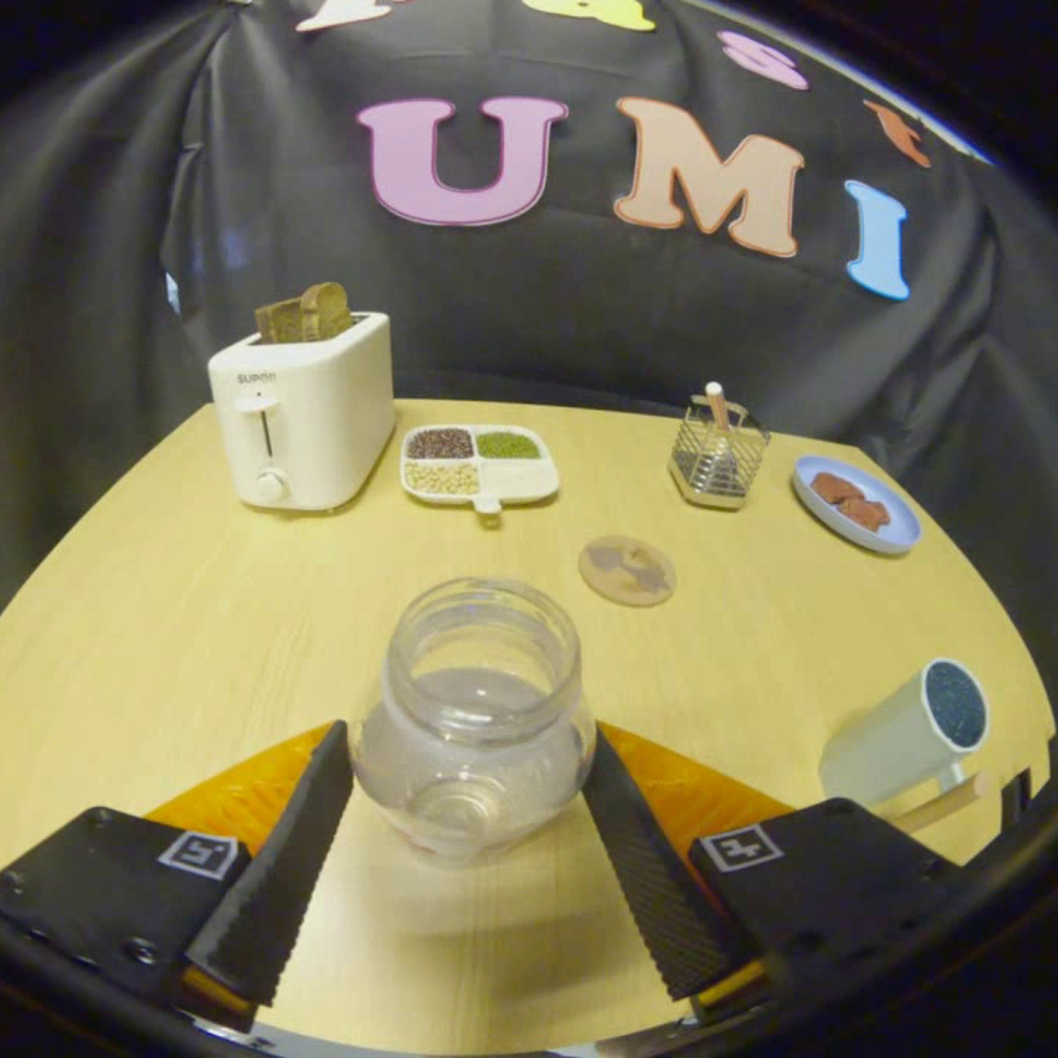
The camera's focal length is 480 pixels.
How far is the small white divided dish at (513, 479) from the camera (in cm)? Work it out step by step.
True size ≈ 15.1 cm
Opposite edges: (400, 467), (557, 471)
Apparent size = √((557 − 400)² + (471 − 467)²) = 157 px
Distance = focal length × true size / apparent size = 480 × 15.1 / 157 = 46.2 cm
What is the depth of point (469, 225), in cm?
53.6
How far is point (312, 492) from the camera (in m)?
0.382
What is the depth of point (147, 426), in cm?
58.4
